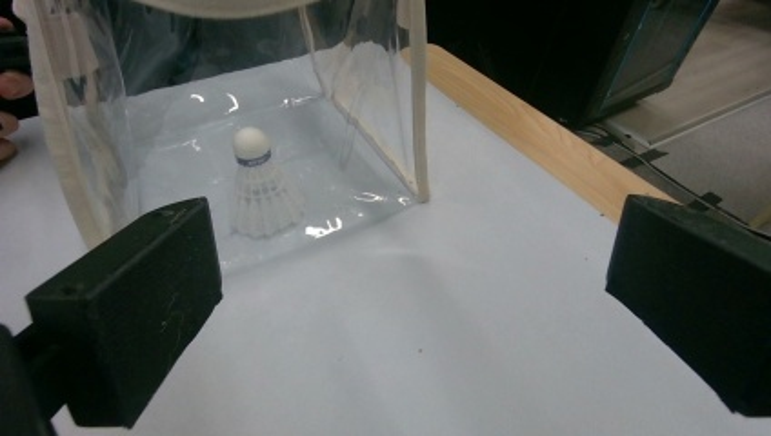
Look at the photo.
A grasp on the shuttlecock requires a jaw opening of about 2.1 in.
Taking its longest dimension, the shuttlecock measures about 3.1 in.
The shuttlecock is at a depth of 13.7 in.
